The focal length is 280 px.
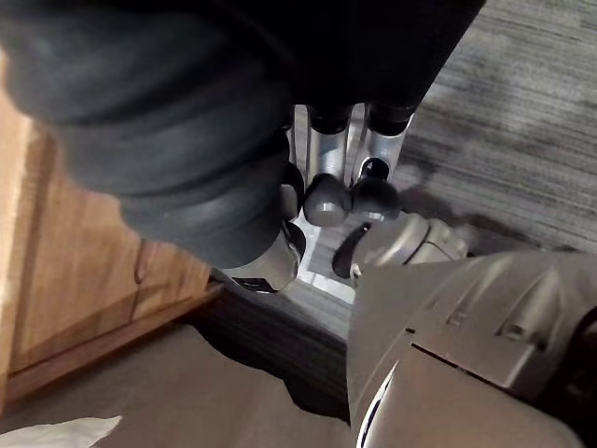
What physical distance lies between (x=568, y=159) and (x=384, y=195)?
0.576m

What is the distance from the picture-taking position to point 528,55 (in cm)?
49.2

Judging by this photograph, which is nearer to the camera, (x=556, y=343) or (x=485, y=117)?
(x=556, y=343)

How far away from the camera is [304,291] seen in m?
0.654

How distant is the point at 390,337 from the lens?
4.84 inches

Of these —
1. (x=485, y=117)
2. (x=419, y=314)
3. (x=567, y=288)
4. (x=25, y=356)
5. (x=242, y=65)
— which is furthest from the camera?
(x=485, y=117)

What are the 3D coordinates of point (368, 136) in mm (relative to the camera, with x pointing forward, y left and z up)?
(140, -39, 49)

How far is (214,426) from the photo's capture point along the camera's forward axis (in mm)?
428

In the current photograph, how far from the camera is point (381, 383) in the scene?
11.1 cm

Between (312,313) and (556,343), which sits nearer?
(556,343)

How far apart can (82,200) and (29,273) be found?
0.279 feet

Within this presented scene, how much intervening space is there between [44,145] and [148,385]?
0.392m

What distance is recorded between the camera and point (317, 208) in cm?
14.0

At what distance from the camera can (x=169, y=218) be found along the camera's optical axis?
65 millimetres

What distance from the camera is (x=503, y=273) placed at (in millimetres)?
92

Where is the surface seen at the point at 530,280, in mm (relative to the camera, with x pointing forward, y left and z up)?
(83, -71, -14)

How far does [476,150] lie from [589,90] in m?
0.200

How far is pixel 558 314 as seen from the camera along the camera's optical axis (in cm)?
7.3

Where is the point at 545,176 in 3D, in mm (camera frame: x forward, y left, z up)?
(504, -459, 105)

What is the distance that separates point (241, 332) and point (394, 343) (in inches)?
25.16

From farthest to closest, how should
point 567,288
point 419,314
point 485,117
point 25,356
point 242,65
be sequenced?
point 485,117
point 25,356
point 419,314
point 567,288
point 242,65

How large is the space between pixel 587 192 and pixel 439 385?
62.7cm

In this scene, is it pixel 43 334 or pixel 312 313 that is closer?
pixel 43 334
